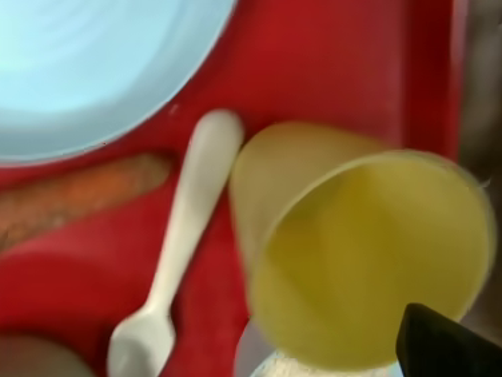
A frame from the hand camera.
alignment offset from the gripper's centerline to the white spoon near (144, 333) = 24 millimeters left, 101 millimeters down
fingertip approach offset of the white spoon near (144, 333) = 94 millimeters
